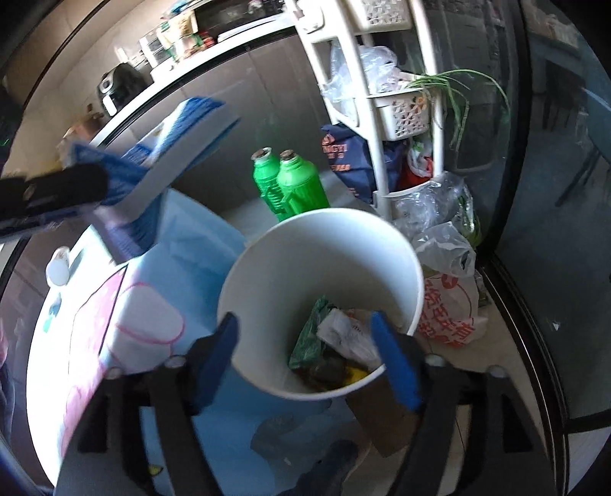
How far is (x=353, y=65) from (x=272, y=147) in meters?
0.65

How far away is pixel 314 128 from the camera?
3.037 feet

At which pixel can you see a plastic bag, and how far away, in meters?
(451, 305), 0.495 meters

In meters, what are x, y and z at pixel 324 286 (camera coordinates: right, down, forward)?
(0.027, 0.049, 0.348)

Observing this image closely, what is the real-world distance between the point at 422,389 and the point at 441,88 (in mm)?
575

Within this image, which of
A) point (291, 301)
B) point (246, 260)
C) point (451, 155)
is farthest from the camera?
point (451, 155)

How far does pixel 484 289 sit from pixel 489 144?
15.78 inches

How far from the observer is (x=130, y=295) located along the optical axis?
5.41 inches

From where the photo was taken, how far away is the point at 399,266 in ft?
0.73

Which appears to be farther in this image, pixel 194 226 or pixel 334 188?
pixel 334 188

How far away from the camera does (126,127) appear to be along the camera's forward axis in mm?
687

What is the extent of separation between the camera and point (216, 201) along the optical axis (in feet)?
3.55

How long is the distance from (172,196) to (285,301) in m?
0.21

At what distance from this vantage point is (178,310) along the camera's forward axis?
6.87 inches

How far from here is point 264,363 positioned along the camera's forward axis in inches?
9.46

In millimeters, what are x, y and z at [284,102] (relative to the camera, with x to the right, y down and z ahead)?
(-90, -617, 815)

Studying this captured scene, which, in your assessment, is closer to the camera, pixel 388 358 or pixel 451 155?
pixel 388 358

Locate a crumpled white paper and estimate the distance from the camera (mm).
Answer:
[344, 336], 297 mm

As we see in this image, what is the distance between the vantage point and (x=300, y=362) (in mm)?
300

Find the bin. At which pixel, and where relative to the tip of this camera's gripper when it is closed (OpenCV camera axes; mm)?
(275,259), offset (-38, -29, 156)
